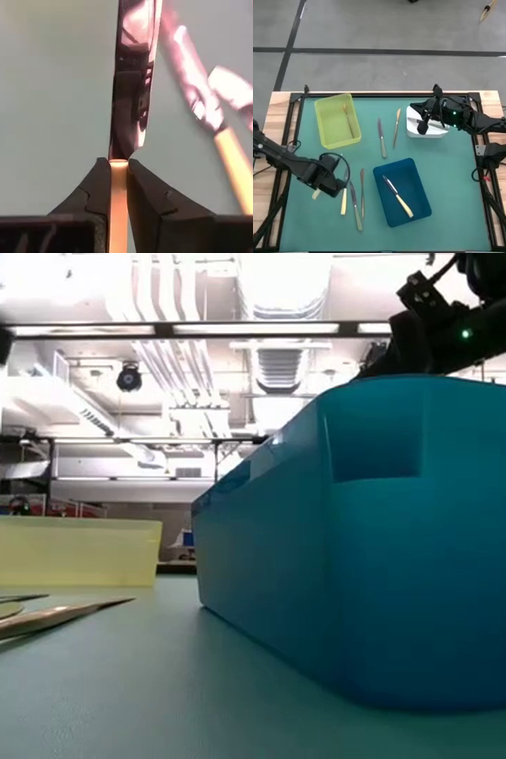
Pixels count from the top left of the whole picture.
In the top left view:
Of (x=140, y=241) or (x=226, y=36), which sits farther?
(x=226, y=36)

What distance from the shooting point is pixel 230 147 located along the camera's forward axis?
0.638ft

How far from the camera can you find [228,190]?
20.2 centimetres

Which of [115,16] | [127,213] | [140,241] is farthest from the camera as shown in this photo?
[115,16]

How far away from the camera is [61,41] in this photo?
0.171m

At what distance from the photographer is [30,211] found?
7.49 inches

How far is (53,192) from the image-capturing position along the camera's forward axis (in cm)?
18.9

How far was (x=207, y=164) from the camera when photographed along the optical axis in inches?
7.75

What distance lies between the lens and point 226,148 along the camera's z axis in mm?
194

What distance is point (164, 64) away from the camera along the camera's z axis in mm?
181

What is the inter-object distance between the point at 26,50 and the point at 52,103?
4.5 cm

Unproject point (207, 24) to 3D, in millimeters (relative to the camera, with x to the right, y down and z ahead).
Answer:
(59, -76, 179)

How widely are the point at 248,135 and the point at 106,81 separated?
0.122 m

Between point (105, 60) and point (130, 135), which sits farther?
point (105, 60)

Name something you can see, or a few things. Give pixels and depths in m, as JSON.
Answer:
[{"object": "cream-handled knife", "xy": [133, 77], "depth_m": 0.093}, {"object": "blade", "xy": [135, 63], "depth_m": 0.091}]

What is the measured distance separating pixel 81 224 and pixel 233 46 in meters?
0.189

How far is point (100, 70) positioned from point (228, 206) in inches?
6.17

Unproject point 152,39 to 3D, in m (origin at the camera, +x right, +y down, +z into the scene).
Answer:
(0.010, -0.033, 0.090)
